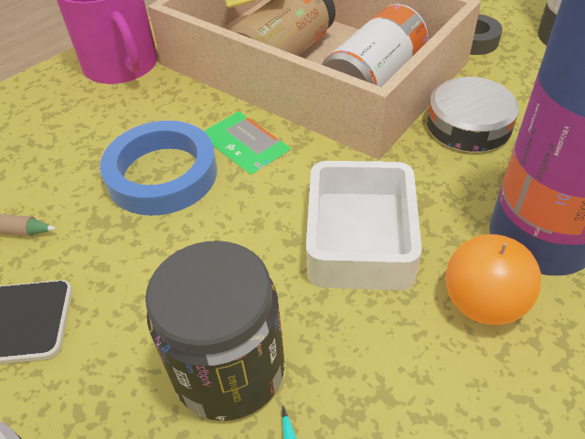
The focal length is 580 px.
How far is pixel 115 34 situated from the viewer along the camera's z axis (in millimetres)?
628

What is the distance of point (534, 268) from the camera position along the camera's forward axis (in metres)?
0.409

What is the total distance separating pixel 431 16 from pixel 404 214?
0.905ft

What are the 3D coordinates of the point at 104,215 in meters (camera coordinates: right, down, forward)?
(-0.173, -0.004, 0.533)

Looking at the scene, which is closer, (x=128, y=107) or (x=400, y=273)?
(x=400, y=273)

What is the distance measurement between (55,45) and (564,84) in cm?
229.5

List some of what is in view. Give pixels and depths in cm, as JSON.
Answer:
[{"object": "can", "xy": [472, 114], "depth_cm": 55.3}, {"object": "jar", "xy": [217, 328], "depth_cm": 32.8}, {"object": "mug", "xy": [106, 40], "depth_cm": 63.0}]

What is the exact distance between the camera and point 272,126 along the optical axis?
0.608m

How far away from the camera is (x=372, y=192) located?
20.90 inches

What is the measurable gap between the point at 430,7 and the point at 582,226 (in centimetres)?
33.2

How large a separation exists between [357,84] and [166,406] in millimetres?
317

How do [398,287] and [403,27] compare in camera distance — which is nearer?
[398,287]

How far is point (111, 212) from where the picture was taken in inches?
21.08

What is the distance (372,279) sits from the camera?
457 millimetres

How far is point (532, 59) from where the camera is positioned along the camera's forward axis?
2.192 ft

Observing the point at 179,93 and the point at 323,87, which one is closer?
the point at 323,87

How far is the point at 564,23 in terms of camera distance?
346mm

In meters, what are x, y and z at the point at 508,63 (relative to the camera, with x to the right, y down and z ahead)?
(0.249, -0.179, 0.665)
